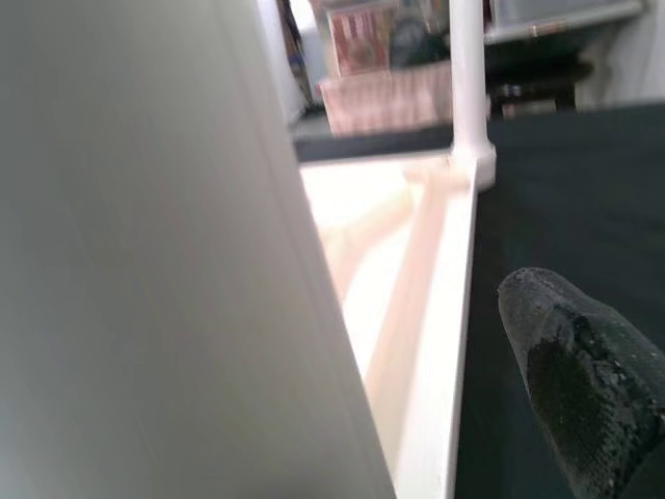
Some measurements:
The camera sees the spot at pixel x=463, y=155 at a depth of 47 cm.
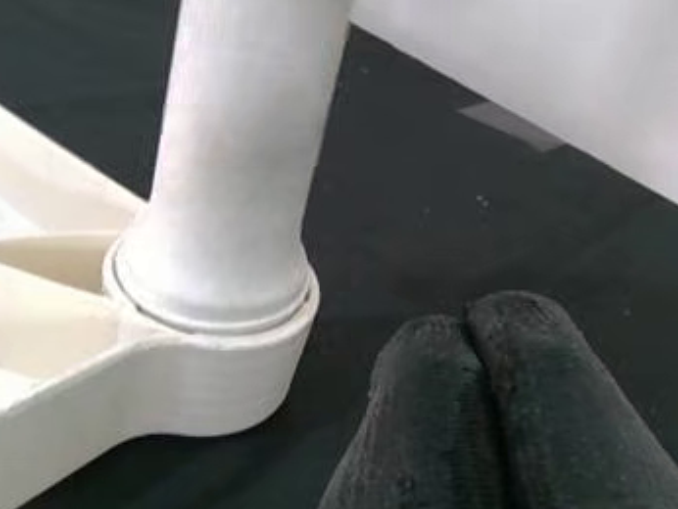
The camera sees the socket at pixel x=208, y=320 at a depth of 20 cm.
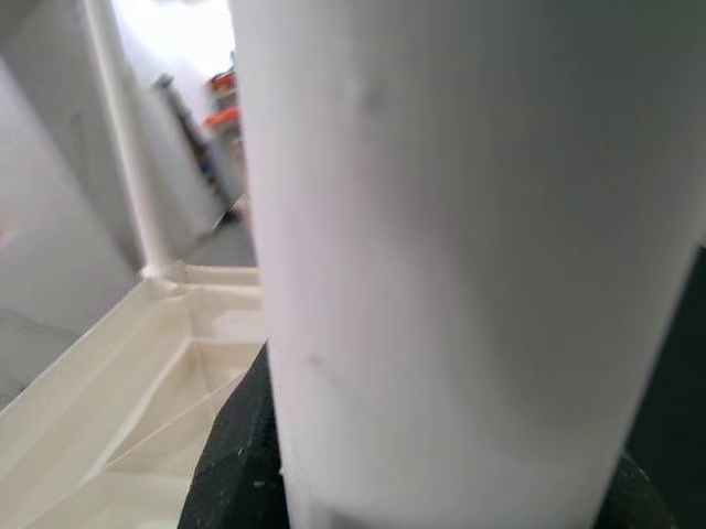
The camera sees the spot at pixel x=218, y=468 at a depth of 6 cm.
